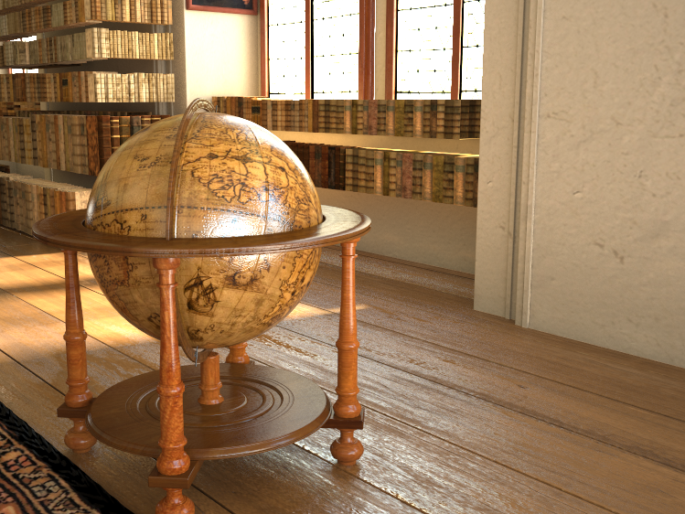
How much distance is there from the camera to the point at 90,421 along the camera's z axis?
3.07 meters

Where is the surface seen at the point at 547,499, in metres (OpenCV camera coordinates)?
(0.75, 0.89, 3.00)

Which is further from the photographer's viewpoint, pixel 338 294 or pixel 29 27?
pixel 29 27

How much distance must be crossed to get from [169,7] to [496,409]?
575 centimetres

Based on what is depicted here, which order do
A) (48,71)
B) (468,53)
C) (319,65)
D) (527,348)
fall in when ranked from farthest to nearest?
(48,71) → (319,65) → (468,53) → (527,348)

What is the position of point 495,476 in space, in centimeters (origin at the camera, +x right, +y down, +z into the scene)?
(59, 85, 318)

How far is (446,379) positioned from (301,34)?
4.92 m

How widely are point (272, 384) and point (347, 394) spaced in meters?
0.42

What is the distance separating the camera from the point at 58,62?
28.2 ft

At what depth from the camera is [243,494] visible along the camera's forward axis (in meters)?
2.99

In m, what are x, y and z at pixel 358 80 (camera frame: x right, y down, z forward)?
(0.15, -1.63, 7.49)

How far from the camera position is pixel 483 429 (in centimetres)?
362

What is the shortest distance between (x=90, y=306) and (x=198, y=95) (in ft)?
11.0

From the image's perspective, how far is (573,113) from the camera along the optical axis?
4.80 m

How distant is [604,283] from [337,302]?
190cm

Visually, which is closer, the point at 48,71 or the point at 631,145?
the point at 631,145

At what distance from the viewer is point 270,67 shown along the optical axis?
8.58 metres

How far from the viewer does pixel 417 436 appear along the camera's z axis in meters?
3.53

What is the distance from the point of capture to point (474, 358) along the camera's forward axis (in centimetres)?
461

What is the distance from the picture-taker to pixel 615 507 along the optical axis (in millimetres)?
2942

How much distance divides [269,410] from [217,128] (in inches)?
44.1

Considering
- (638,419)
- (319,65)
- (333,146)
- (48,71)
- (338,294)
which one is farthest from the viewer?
(48,71)

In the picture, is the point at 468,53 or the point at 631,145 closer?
the point at 631,145
